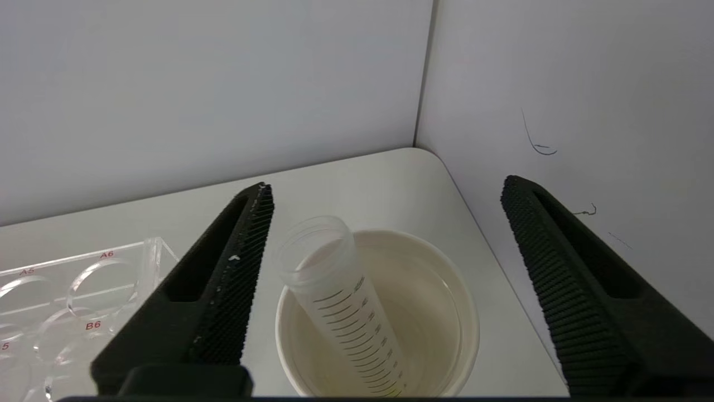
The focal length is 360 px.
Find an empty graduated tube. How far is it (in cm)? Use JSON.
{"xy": [340, 301], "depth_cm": 14.4}
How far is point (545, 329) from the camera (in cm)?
22.0
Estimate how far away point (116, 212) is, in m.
0.28
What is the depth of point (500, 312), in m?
0.23
